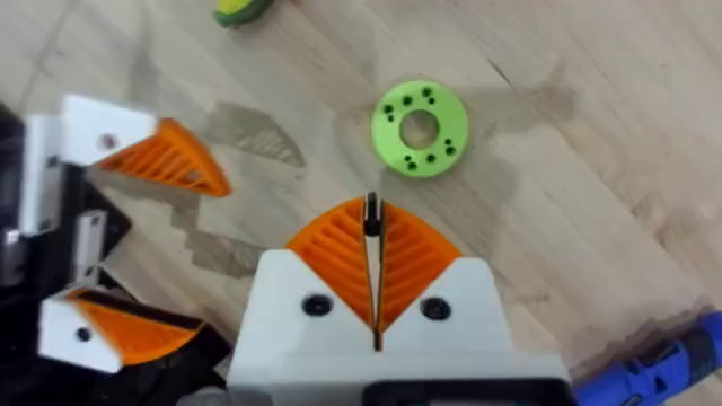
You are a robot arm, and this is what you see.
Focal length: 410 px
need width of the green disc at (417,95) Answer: 3.5 inches
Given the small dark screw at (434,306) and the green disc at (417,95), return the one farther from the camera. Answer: the green disc
